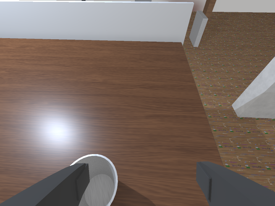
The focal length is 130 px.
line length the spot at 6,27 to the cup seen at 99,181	88.5 cm
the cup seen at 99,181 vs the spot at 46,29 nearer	The cup seen at 99,181
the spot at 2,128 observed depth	34.0 cm
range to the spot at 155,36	63.5 cm
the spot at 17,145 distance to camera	31.0 cm
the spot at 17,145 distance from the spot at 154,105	36.1 cm
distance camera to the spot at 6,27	64.9 cm
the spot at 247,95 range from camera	126.2 cm
